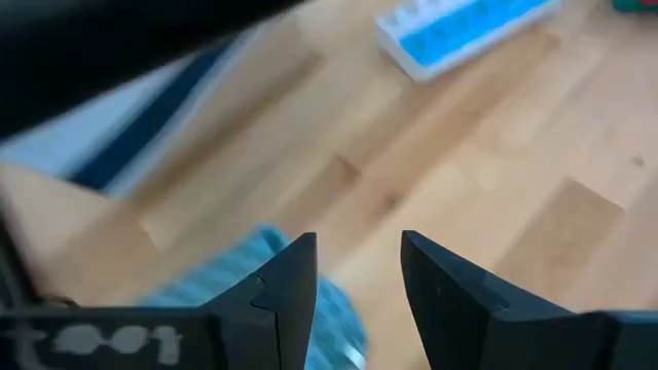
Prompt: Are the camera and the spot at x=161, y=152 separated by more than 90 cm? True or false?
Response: False.

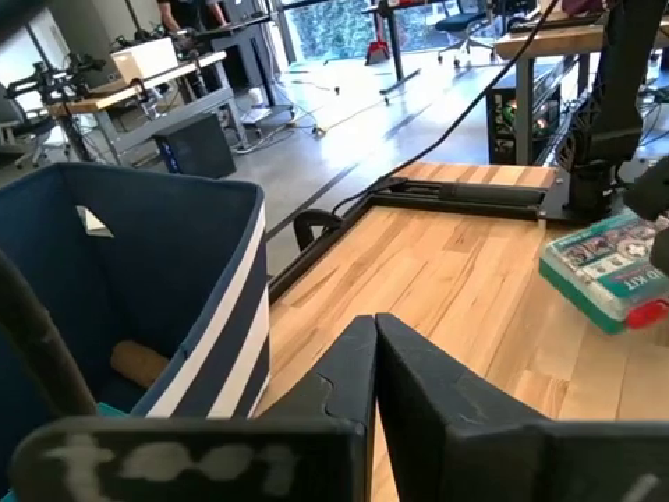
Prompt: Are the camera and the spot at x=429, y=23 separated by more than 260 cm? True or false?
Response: True.

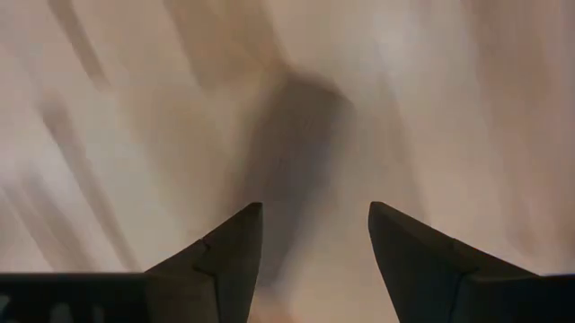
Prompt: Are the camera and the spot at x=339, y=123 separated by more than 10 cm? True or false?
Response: True.

